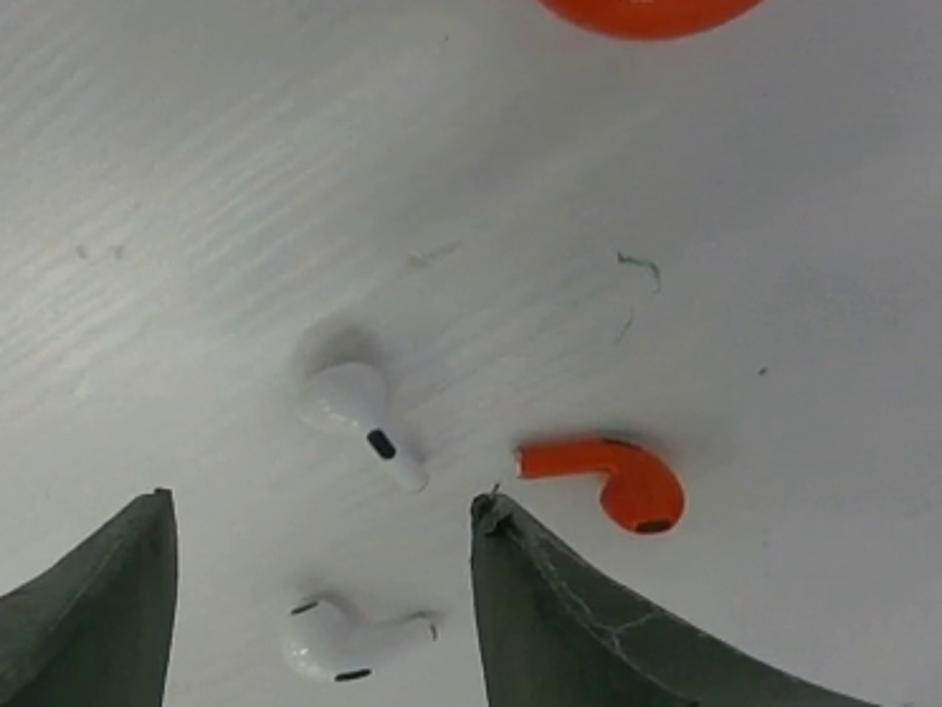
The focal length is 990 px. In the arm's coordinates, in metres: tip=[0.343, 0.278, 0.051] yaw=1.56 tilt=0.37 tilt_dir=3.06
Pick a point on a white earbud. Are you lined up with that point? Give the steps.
White earbud: at (327, 644)
Spot straight below the gripper: (319, 385)
Error right in the image ~ 0.001 m
Error up in the image ~ -0.061 m
Image right, in the arm's axes = (cos(yaw), sin(yaw)) = (cos(1.56), sin(1.56)) = (0.011, 1.000)
Image up, in the arm's axes = (-sin(yaw), cos(yaw)) = (-1.000, 0.011)
Move = error right * image right + error up * image up = 0.001 * (0.011, 1.000) + (-0.061) * (-1.000, 0.011) = (0.061, 0.000) m
Target = tip + move = (0.343, 0.278) + (0.061, 0.000) = (0.404, 0.278) m
Distance to move = sqrt(0.061**2 + 0.000**2) = 0.061 m
Lined up (within 0.02 m)? 0.061 >= 0.02, so no
